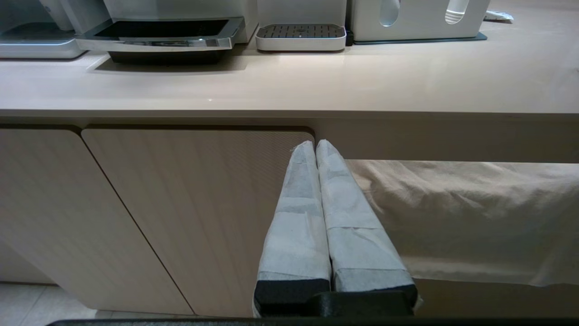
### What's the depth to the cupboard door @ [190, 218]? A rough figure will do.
0.65 metres

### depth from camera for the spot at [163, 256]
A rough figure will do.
0.79 metres

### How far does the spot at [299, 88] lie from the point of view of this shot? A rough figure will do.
0.50 metres

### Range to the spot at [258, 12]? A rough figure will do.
0.64 metres

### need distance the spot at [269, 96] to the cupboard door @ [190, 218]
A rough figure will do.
0.34 metres

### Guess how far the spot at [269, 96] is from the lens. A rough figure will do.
0.48 metres

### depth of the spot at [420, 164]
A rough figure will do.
0.78 metres

